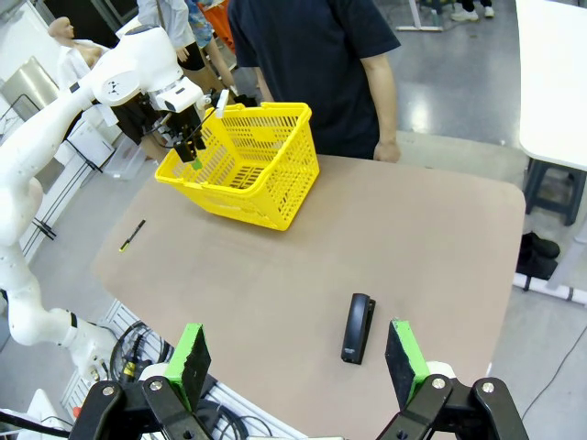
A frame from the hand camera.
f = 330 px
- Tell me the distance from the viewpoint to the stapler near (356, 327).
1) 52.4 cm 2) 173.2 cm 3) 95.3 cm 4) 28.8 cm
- 1
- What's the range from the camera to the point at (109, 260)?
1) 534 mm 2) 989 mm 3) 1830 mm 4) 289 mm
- 2
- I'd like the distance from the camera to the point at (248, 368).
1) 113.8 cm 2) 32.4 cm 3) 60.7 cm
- 3
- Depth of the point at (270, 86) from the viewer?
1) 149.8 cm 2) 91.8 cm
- 2
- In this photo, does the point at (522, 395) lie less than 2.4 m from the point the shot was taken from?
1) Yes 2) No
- 1
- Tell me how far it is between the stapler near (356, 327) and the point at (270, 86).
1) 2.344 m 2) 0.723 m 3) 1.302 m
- 2
